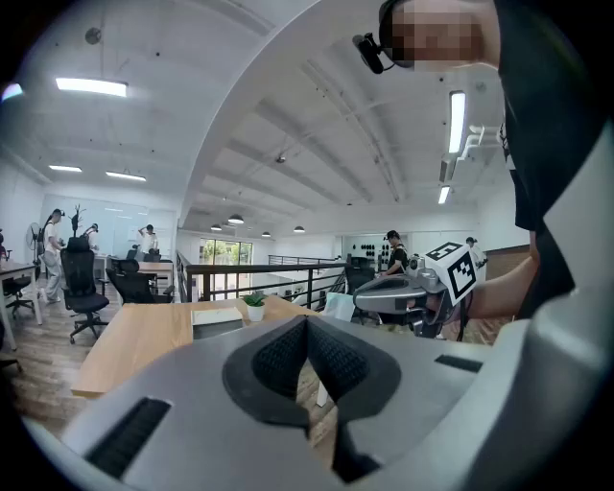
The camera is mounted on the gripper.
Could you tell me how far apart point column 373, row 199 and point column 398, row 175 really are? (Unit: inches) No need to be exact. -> Around 91 inches.
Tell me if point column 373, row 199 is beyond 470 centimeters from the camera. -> Yes
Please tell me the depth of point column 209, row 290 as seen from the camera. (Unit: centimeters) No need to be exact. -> Around 112 centimeters.
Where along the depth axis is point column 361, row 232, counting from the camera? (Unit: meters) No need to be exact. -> The depth is 6.09 meters.
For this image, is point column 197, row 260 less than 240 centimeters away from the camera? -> No
